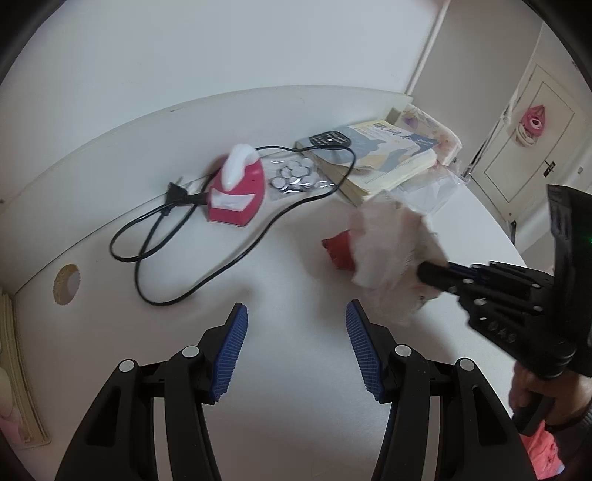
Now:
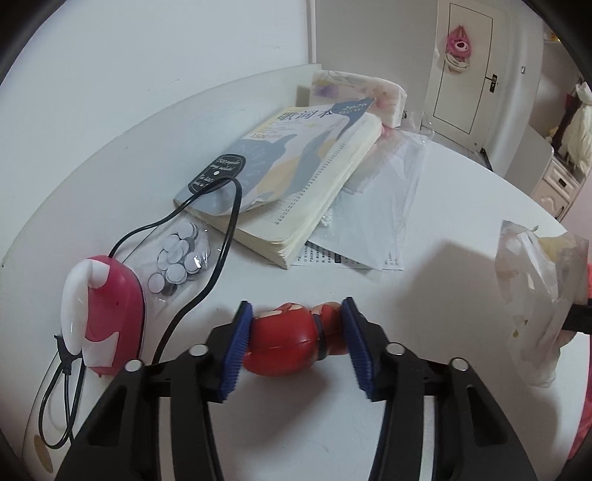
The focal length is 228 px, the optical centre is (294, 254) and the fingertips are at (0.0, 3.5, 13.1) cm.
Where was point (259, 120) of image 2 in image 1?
[360, 119]
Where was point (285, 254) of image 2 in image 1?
[364, 199]
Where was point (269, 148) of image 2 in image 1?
[368, 142]
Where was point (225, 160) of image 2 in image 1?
[336, 135]
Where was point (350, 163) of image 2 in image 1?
[410, 172]
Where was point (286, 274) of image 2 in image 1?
[356, 211]
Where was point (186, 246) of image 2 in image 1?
[306, 171]
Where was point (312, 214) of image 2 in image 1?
[383, 187]
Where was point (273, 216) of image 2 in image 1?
[364, 178]
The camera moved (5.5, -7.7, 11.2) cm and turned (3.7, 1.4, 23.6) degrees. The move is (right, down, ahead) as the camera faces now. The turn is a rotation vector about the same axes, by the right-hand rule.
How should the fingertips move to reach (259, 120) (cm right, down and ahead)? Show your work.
Same point in image 1: (360, 119)
Lens distortion: too large to triangulate
Depth by eye ≈ 25.3 cm
Right of the camera ≈ -4.5 cm
Down from the camera ≈ -17.1 cm
From the fingertips = (right, down, depth) − fingertips = (-4.5, -17.1, 25.3) − (0.0, 3.5, 13.1) = (-4.5, -20.6, 12.2) cm
Would the fingertips close on that exact spot? no
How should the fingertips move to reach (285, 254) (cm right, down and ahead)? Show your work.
Same point in image 1: (364, 199)
Lens distortion: too large to triangulate
Depth by eye ≈ 15.5 cm
Right of the camera = (x − centre x) × depth / focal length = (285 − 294) × 15.5 / 228 = -0.6 cm
Down from the camera = (y − centre y) × depth / focal length = (254 − 254) × 15.5 / 228 = 0.0 cm
From the fingertips = (right, down, depth) − fingertips = (-0.6, 0.0, 15.5) − (0.0, 3.5, 13.1) = (-0.6, -3.5, 2.4) cm
Would the fingertips close on that exact spot? no
